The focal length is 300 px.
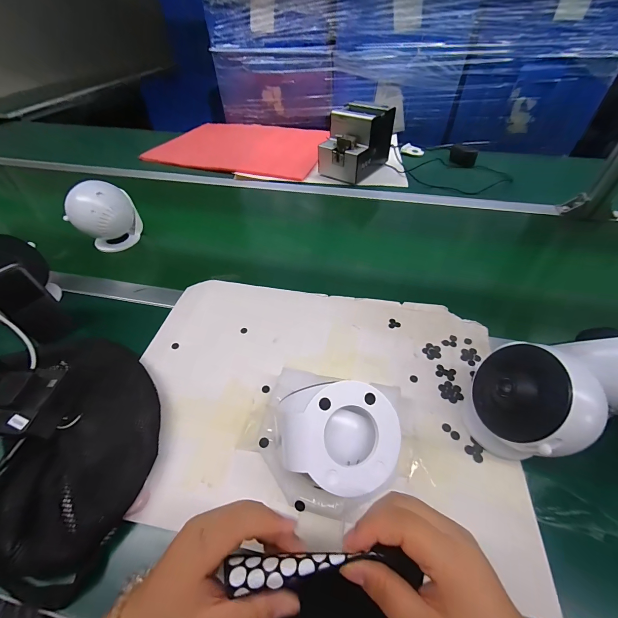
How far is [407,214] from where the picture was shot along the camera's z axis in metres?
1.10

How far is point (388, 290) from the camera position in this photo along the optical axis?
3.906 ft

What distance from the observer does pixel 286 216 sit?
47.31 inches

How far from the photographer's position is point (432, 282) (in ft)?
3.57

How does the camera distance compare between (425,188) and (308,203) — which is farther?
(308,203)

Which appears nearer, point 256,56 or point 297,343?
point 297,343

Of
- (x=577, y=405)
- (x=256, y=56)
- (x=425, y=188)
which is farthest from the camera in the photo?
(x=256, y=56)

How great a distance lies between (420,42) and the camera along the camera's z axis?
878mm

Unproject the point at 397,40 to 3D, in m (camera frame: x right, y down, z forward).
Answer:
(0.263, -0.803, 0.883)

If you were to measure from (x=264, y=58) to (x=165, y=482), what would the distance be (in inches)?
47.42

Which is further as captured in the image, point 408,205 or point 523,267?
point 408,205

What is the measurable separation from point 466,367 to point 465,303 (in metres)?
0.64

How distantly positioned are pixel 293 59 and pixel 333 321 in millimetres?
972

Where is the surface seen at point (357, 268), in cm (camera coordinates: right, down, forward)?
(20.4, -17.1, 123.9)

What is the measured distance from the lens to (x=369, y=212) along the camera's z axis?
3.803ft

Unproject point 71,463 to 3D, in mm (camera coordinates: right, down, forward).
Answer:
(-259, 169, 322)

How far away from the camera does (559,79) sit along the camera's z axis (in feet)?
2.87

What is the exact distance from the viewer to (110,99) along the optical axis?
5.328ft

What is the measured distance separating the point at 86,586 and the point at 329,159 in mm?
879

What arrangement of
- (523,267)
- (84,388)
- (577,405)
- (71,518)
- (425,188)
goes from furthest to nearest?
(523,267) → (425,188) → (84,388) → (71,518) → (577,405)

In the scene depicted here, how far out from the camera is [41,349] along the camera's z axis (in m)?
0.43

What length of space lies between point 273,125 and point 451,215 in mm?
745

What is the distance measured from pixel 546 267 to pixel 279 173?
79.3 centimetres
